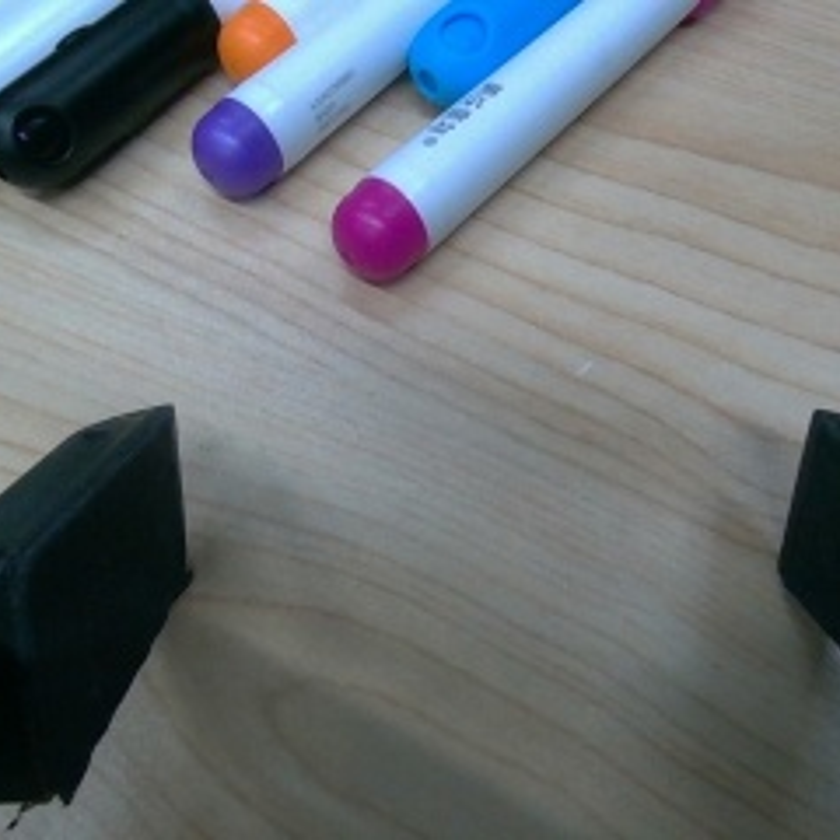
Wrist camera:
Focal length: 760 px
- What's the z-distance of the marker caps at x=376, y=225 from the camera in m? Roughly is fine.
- 0.11 m or so.
